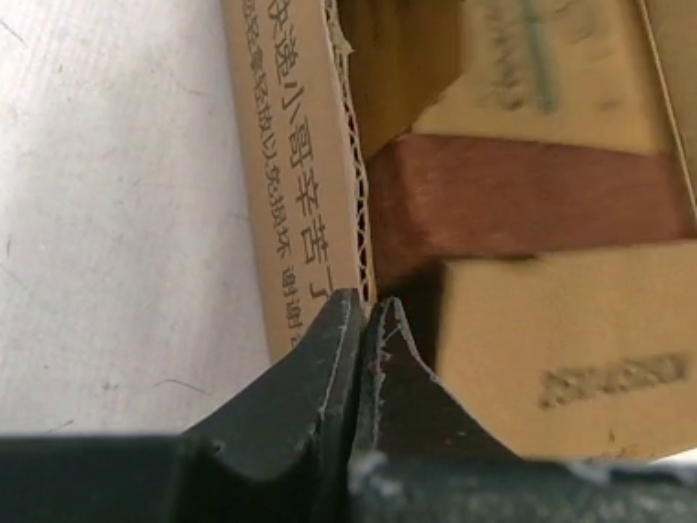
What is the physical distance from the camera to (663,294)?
0.736 feet

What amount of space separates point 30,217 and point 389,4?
0.143 meters

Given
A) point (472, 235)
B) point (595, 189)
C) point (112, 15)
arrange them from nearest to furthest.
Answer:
point (472, 235) → point (595, 189) → point (112, 15)

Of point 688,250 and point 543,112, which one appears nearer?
point 688,250

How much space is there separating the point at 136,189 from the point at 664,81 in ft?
0.668

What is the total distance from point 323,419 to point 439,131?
0.166 m

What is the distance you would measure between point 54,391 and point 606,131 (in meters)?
0.212

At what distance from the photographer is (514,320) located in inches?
8.15

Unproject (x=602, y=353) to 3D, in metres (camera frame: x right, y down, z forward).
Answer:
(0.078, 0.028, 0.217)

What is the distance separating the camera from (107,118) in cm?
27.1

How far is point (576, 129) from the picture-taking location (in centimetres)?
25.3

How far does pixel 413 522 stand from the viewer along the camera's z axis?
0.032 m

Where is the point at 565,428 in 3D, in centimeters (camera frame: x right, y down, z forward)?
(6.5, 5.0, 21.3)

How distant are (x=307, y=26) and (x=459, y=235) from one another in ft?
0.256

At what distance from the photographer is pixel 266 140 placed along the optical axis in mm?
249

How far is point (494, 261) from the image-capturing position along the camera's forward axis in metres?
0.208

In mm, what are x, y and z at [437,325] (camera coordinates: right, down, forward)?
(25, 18, 202)

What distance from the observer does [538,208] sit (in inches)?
9.39

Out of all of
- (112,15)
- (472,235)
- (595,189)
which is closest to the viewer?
(472,235)

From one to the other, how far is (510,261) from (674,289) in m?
0.060

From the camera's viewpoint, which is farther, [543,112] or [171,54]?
[171,54]

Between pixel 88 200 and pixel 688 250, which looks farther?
pixel 88 200

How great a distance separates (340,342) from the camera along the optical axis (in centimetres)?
11.4
